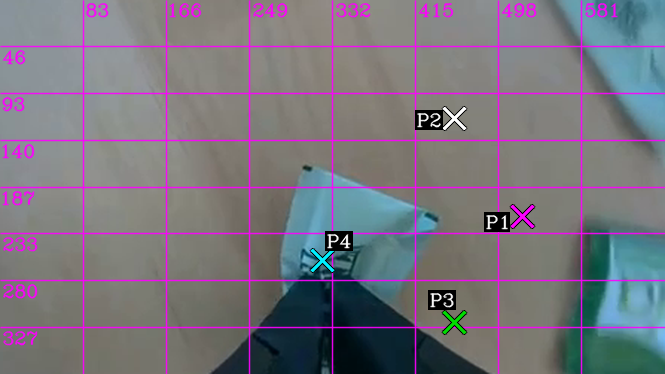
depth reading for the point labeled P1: 117 mm.
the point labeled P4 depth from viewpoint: 108 mm.
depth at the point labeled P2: 115 mm.
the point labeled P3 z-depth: 115 mm.
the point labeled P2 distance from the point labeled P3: 48 mm.
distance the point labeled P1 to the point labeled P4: 48 mm.
